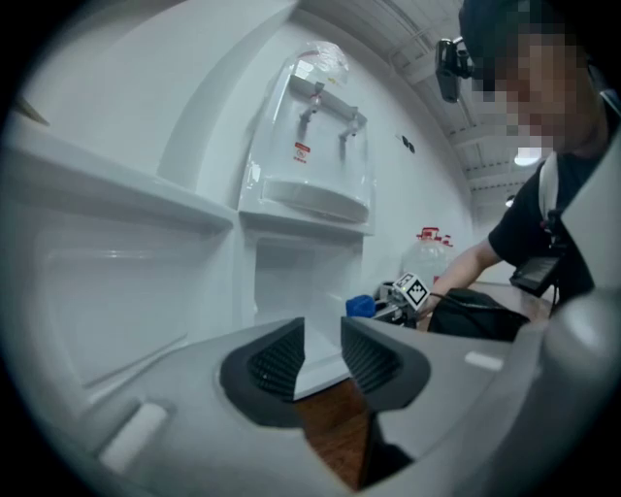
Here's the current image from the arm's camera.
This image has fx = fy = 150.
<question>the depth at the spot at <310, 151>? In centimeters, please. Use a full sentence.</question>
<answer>The spot at <310, 151> lies at roughly 27.9cm from the camera.</answer>
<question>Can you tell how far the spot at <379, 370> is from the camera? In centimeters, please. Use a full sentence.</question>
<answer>From the lens, the spot at <379, 370> is about 6.4cm away.</answer>
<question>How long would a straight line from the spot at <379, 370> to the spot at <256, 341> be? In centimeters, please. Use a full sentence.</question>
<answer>A string stretched from the spot at <379, 370> to the spot at <256, 341> would measure 7.1cm.</answer>
